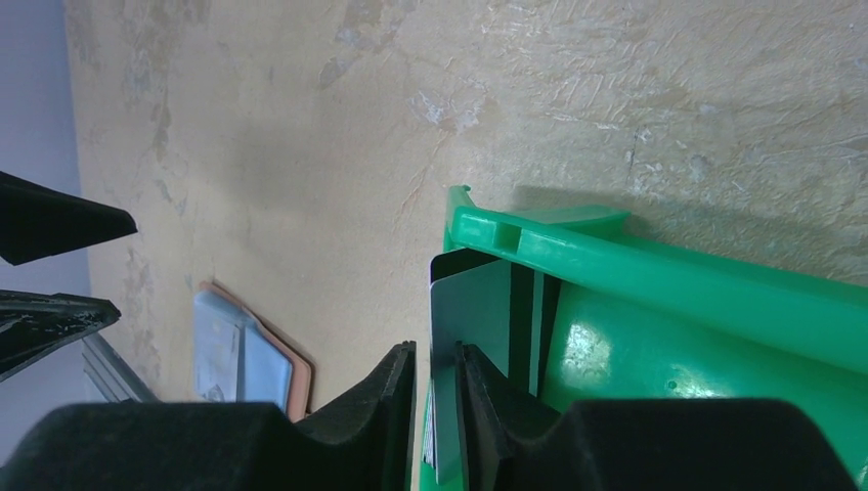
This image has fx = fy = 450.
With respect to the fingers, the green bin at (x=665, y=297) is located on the right.
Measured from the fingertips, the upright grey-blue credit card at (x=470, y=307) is 2 centimeters away.
